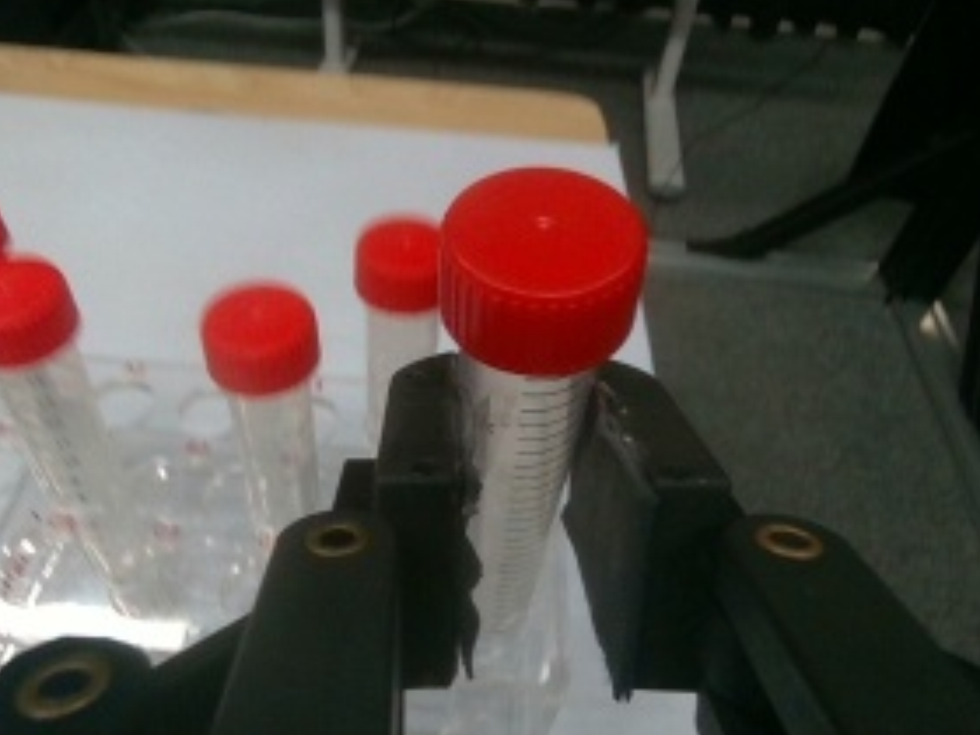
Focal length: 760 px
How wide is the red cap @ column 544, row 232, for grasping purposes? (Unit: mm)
17 millimeters
